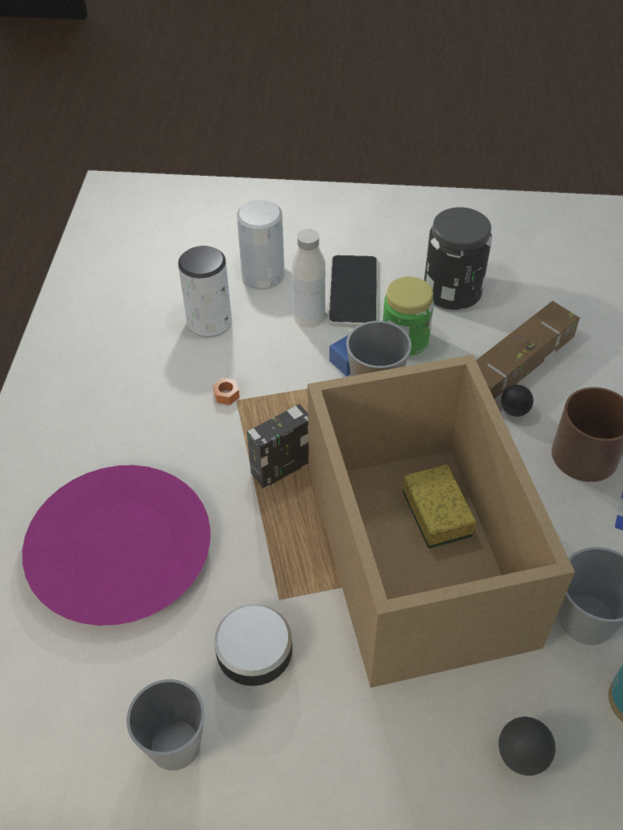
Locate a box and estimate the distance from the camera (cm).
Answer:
(279,446), 114.4 cm

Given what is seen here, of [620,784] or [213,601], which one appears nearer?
[620,784]

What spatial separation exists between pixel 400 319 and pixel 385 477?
226 mm

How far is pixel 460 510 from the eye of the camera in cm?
112.2

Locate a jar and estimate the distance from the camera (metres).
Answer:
(410, 310), 1.260 metres

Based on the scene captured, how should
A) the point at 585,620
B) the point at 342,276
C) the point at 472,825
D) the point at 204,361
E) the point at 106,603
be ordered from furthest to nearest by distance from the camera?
the point at 342,276 → the point at 204,361 → the point at 106,603 → the point at 585,620 → the point at 472,825

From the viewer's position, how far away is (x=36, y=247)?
2.47 m

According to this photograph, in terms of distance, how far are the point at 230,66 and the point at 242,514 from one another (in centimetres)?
225.1

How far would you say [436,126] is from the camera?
2.81m

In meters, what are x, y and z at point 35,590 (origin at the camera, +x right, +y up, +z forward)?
(-0.318, -0.202, 1.078)

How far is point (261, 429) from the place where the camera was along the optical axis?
1138 mm

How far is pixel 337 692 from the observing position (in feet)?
3.34

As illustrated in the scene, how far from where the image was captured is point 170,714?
0.98 metres

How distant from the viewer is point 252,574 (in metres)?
1.11

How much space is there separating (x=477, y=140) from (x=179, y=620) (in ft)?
6.84

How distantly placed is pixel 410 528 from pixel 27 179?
194.5cm

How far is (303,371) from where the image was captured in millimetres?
1317

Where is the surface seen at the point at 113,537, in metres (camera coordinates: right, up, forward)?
(-0.241, -0.150, 1.140)

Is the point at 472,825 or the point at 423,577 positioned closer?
the point at 472,825
